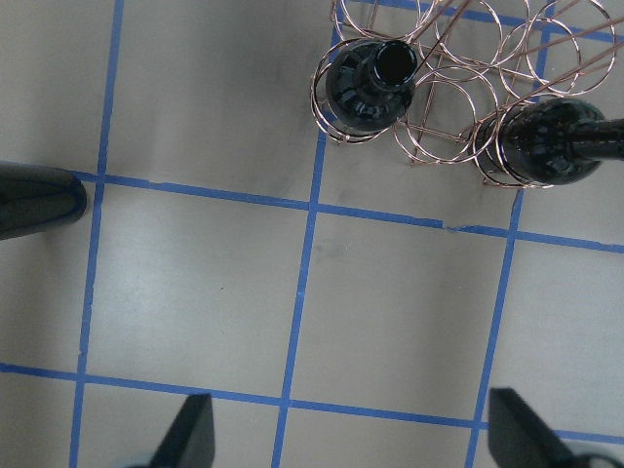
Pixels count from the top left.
the bottle @ (371, 78) offset from fingertips: right by 0.023 meters / up by 0.142 meters / forward by 0.126 meters
